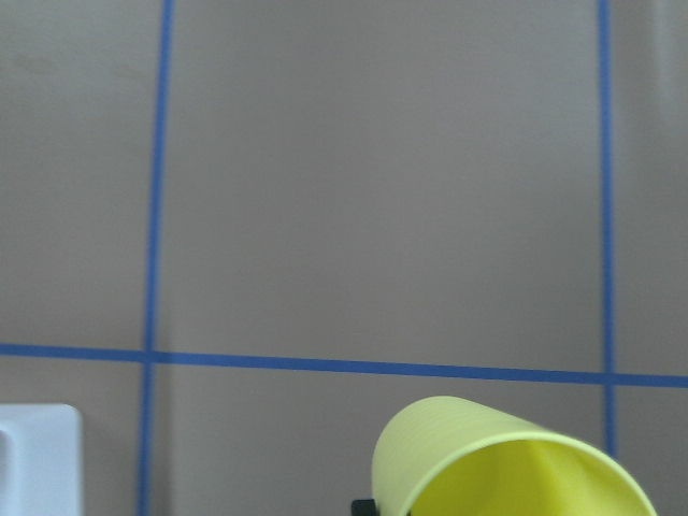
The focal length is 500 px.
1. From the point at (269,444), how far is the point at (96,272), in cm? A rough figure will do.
21 cm
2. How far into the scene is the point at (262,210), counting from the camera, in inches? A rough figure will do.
17 in
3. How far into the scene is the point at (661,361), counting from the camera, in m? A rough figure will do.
0.43 m
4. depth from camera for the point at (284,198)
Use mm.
435 mm
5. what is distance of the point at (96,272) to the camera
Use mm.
429 mm
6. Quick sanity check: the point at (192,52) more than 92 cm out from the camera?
no
